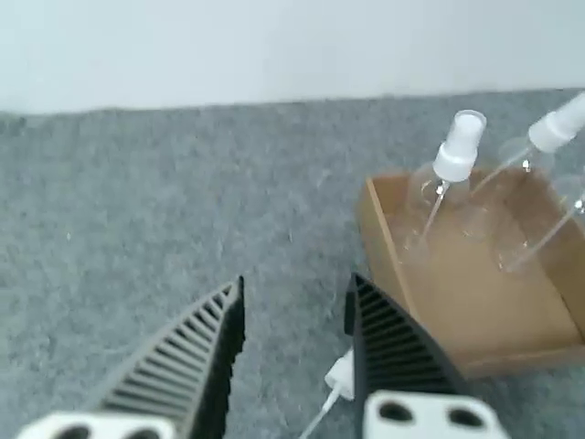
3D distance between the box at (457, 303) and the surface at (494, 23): 0.286 metres
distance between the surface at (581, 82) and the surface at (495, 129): 0.145 metres
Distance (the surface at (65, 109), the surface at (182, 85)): 0.129 metres
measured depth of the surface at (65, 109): 0.440 metres
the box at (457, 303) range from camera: 0.322 metres
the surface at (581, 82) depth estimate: 0.459 metres
